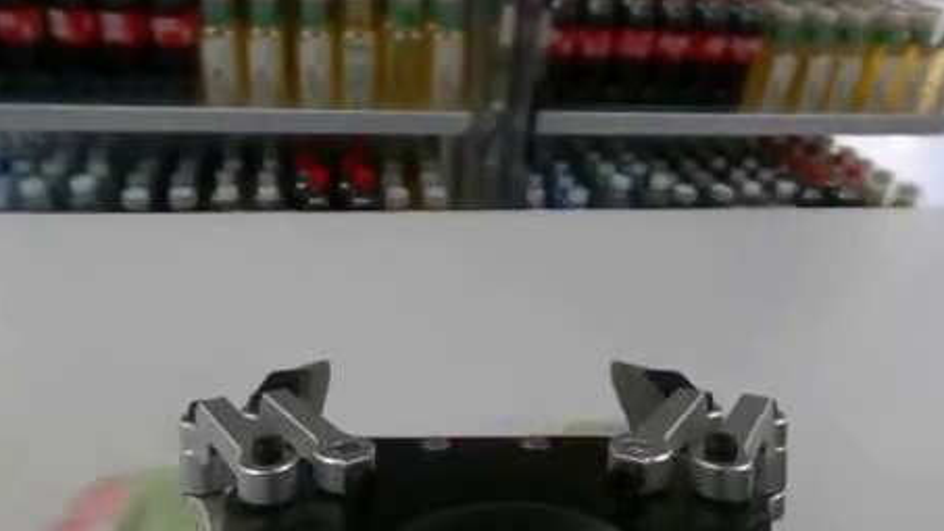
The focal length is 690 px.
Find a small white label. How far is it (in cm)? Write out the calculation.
Pixel: (357, 44)
Edges: (359, 34), (359, 107)
Span in pixels = 107 − 34 = 73 px
True span ≈ 11.6 cm
Depth = focal length × true span / span in pixels = 690 × 11.6 / 73 = 109.6 cm
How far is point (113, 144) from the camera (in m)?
1.255
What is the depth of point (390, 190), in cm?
120.3
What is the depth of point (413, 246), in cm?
57.1
